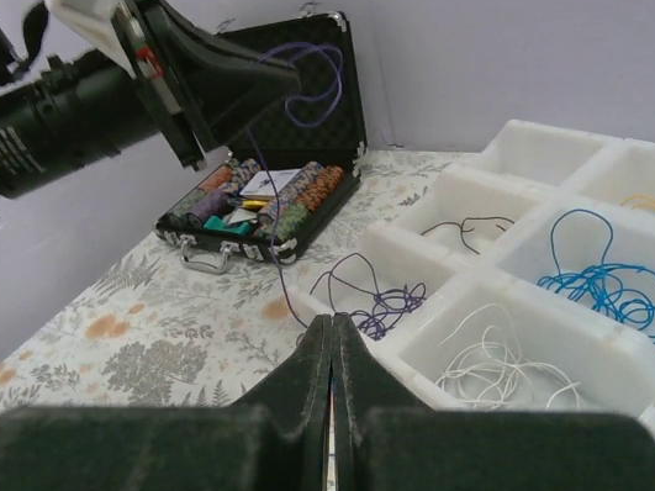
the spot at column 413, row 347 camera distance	389 mm.
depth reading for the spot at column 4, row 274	739 mm.
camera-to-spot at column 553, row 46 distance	601 mm.
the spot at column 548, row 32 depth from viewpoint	594 mm.
